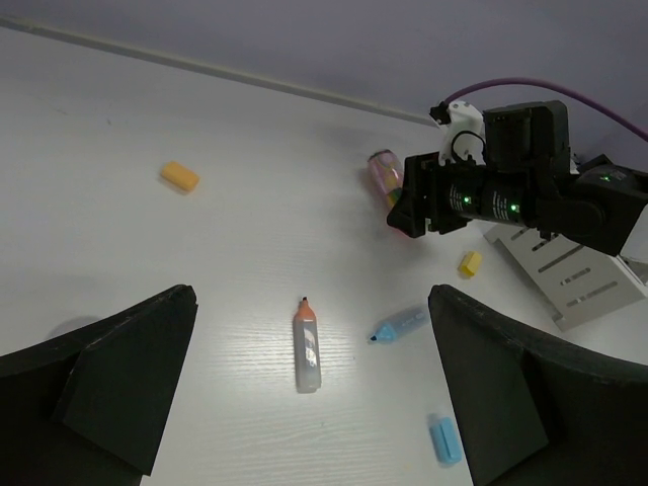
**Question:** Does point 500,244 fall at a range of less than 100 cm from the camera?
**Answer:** Yep.

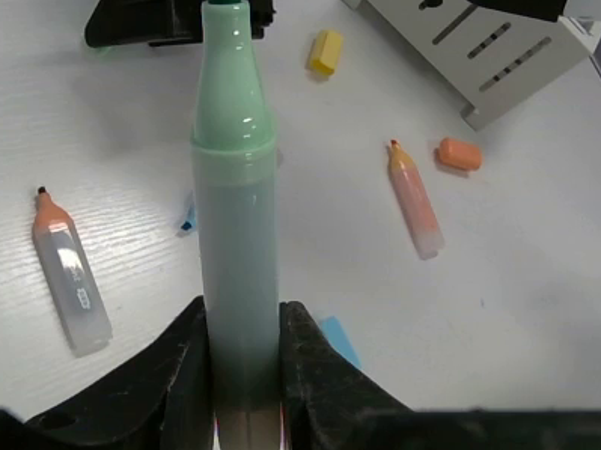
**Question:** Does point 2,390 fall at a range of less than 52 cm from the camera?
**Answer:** Yep.

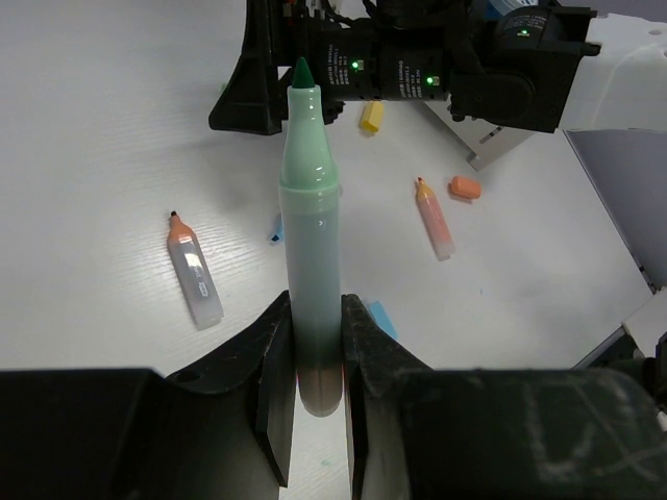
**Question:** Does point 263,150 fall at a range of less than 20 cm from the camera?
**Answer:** Nope.

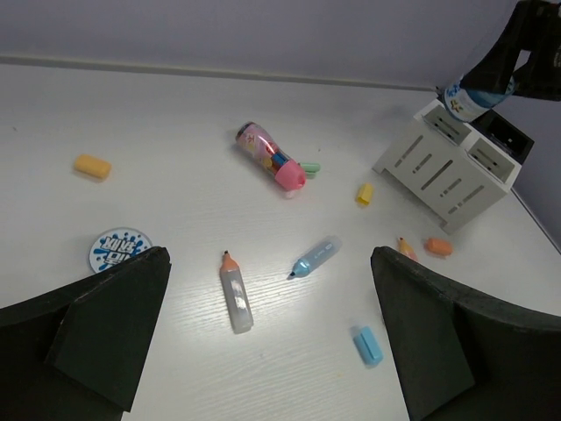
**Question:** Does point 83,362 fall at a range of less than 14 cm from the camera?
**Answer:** Yep.

